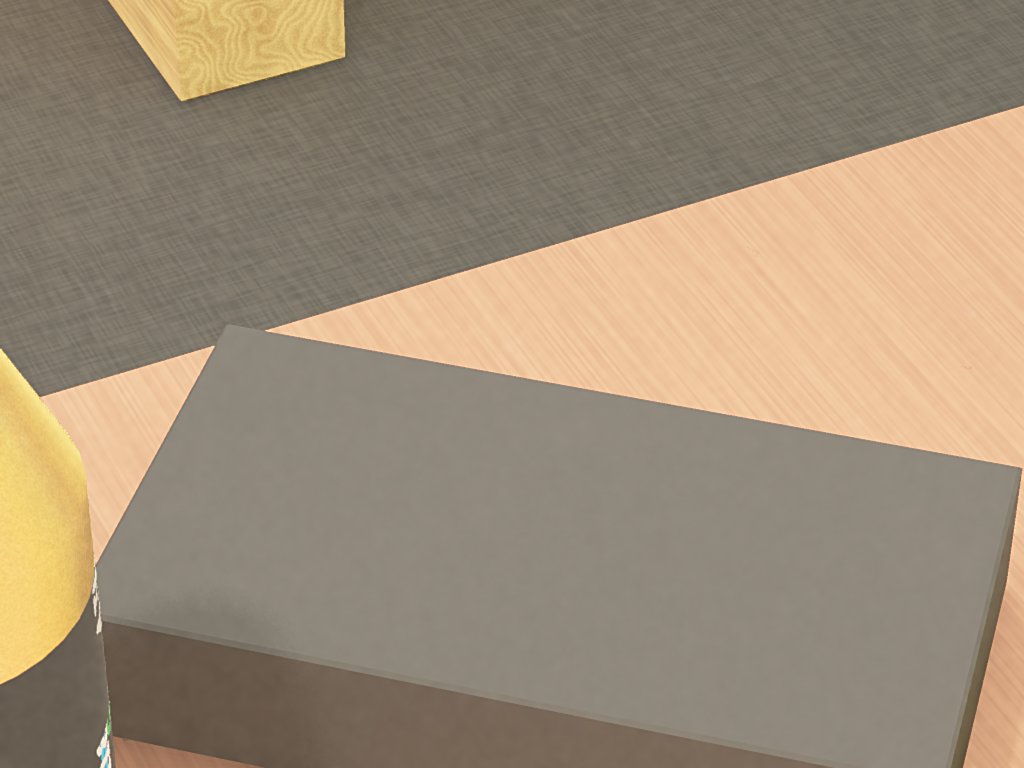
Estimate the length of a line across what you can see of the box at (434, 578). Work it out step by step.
Actual span ~ 16.2 cm
Edge pixels: (119, 522), (983, 678)
Span in pixels = sqrt((983 - 119)**2 + (678 - 522)**2) = 878 px
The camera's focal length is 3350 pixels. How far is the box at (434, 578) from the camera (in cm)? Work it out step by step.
Distance from the camera = focal length * actual span / span in pixels = 3350 * 16.2 / 878 = 61.8 cm
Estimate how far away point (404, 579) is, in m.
0.612
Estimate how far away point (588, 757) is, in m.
0.592
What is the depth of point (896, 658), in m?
0.597
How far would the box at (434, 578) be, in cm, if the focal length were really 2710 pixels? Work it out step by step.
Distance from the camera = focal length * actual span / span in pixels = 2710 * 16.2 / 878 = 50.0 cm
